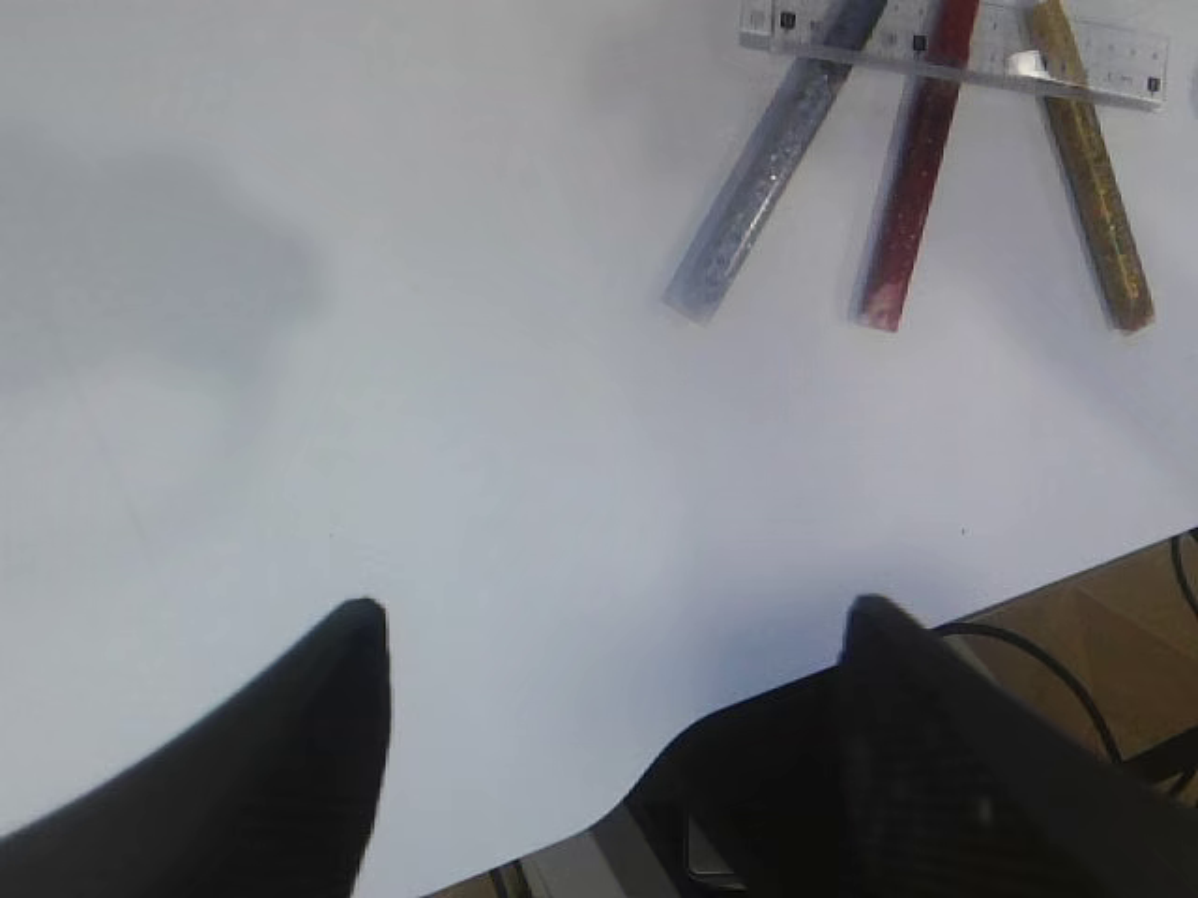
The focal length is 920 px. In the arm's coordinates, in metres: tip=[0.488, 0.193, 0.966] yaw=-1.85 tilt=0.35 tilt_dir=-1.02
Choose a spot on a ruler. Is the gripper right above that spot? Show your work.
Ruler: at (1122, 64)
Where the gripper would land: (468, 450)
Gap right in the image ≈ 0.245 m
Gap up in the image ≈ 0.141 m
Image right, in the arm's axes = (cos(yaw), sin(yaw)) = (cos(-1.85), sin(-1.85)) = (-0.276, -0.961)
Image up, in the arm's axes = (-sin(yaw), cos(yaw)) = (0.961, -0.276)
Move = gap right × image right + gap up × image up = 0.245 × (-0.276, -0.961) + 0.141 × (0.961, -0.276) = (0.068, -0.274) m
Goal = tip + move = (0.488, 0.193) + (0.068, -0.274) = (0.556, -0.081) m
Distance to move = √(0.068² + (-0.274)²) = 0.282 m
Lined up (within 0.02 m)? 0.282 ≥ 0.02, so no
